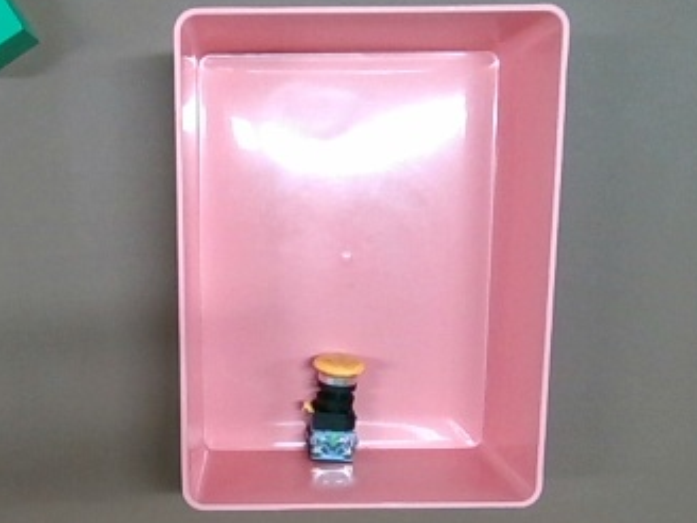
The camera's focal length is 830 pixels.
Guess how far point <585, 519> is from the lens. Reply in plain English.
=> The distance from the camera to point <585, 519> is 0.673 m.
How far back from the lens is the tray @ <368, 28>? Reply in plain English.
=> The tray @ <368, 28> lies at roughly 0.560 m from the camera.
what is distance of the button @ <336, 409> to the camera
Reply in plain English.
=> The button @ <336, 409> appears at a camera distance of 0.611 m.
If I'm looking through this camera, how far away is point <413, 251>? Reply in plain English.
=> Along the camera's viewing axis, point <413, 251> is 0.635 m out.
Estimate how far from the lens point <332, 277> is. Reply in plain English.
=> Point <332, 277> lies at roughly 0.630 m from the camera.
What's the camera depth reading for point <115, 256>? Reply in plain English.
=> In this image, the depth of point <115, 256> is roughly 0.606 m.
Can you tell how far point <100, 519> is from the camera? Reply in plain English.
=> In this image, the depth of point <100, 519> is roughly 0.623 m.
